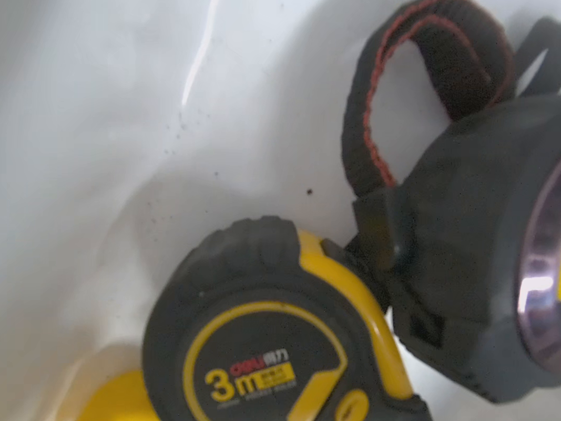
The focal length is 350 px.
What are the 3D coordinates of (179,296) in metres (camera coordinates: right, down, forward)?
(-0.022, 0.018, 0.073)

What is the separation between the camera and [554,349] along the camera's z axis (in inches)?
2.55

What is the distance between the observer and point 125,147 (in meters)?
0.09

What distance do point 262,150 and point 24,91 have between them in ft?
0.19

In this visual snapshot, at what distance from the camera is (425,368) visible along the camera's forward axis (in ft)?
0.39

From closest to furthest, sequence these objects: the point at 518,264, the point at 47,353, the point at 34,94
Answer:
the point at 518,264, the point at 34,94, the point at 47,353

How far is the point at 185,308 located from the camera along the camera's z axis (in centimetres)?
7.3

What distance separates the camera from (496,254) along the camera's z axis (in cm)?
6.2

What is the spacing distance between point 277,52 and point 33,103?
5.9 cm

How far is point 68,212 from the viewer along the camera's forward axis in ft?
0.31

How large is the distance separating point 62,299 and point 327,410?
84 mm

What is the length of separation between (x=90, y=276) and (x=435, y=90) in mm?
105

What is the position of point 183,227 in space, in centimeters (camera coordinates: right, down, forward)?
(-2.7, 0.5, 9.9)

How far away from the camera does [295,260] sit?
7.3 centimetres

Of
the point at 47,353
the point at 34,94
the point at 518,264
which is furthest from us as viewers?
the point at 47,353

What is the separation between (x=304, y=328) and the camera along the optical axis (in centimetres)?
7.3

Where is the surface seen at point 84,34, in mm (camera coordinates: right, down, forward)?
(-44, -36, 84)

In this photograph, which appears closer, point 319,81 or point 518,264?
point 518,264

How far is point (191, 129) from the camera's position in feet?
0.30

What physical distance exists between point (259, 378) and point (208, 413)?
15 mm

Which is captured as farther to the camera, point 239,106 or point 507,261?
point 239,106

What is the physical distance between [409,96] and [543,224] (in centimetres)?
4.4

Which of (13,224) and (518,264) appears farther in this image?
(13,224)
